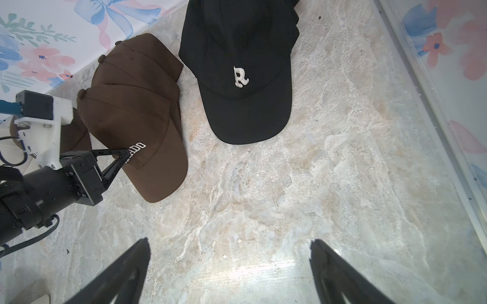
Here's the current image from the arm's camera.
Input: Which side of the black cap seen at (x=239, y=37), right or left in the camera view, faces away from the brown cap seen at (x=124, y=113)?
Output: Right
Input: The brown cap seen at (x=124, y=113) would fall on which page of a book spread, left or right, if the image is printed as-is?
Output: Left
